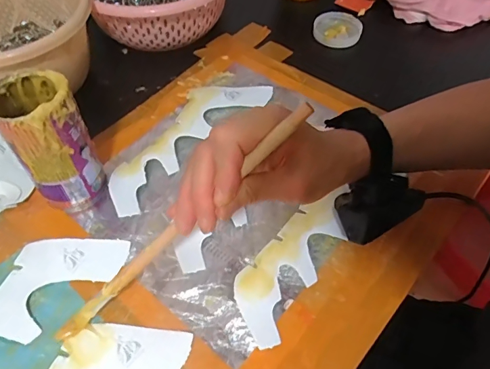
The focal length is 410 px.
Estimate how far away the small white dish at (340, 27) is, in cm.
56.7
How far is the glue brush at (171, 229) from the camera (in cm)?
28.1
